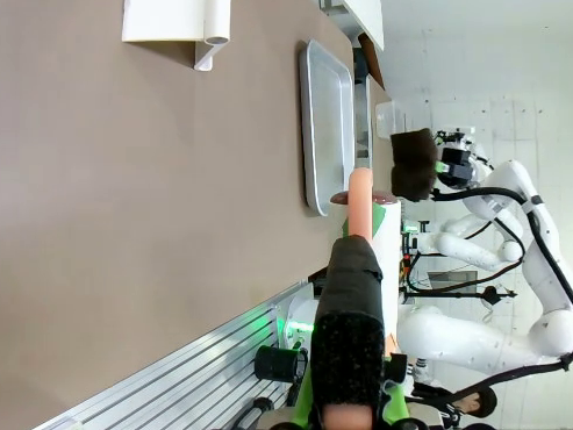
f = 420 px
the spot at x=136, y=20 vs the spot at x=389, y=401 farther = The spot at x=136, y=20.
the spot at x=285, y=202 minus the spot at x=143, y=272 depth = 31.7 cm.
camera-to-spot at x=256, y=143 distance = 64.3 cm.
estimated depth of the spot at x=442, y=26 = 322.7 cm.
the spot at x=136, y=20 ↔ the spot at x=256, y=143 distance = 29.5 cm.
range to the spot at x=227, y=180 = 57.1 cm.
